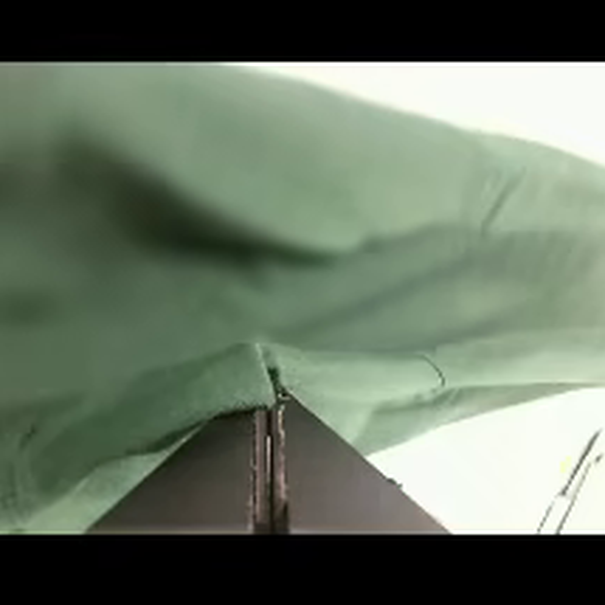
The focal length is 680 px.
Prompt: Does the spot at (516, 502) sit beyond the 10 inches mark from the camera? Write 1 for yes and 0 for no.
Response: 1

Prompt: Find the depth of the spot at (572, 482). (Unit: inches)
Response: 31.3 inches

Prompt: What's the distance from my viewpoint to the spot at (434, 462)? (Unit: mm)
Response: 489 millimetres

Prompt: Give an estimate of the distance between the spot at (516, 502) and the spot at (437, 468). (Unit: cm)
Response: 22.1 centimetres

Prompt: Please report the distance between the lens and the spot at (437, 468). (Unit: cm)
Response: 49.9 centimetres

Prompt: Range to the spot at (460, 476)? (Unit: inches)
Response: 21.2 inches

